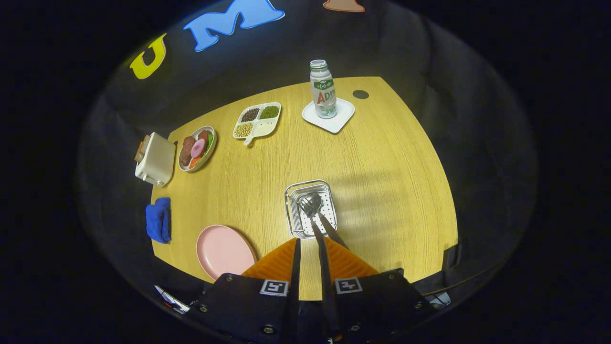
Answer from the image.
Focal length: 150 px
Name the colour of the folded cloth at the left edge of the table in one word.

Blue

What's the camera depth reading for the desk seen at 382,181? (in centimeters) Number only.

31.6

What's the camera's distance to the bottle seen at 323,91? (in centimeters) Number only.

30.7

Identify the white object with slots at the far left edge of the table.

It is a toaster with bread in it.

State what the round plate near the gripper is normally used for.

It is normally used for holding or serving food.

